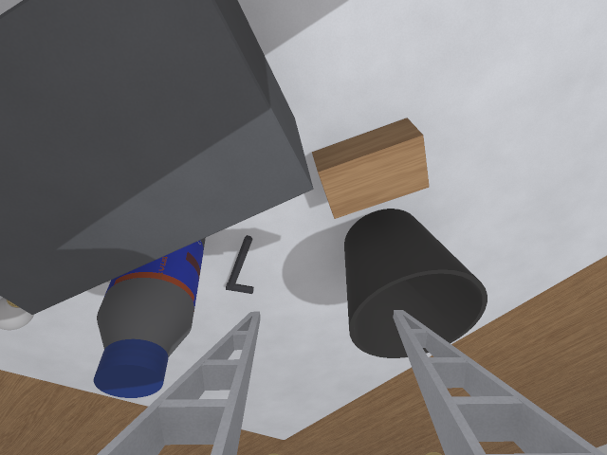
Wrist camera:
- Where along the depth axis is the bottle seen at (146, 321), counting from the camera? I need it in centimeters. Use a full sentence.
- The distance from the camera to the bottle seen at (146, 321) is 16.9 cm.
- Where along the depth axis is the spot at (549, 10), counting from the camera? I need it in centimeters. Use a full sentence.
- The distance from the camera to the spot at (549, 10) is 18.5 cm.
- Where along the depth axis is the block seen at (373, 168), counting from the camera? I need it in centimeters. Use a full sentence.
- The distance from the camera to the block seen at (373, 168) is 20.1 cm.
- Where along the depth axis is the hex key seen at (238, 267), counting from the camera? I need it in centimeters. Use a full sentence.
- The distance from the camera to the hex key seen at (238, 267) is 26.7 cm.
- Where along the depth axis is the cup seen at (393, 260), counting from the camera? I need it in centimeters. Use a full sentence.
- The distance from the camera to the cup seen at (393, 260) is 20.3 cm.
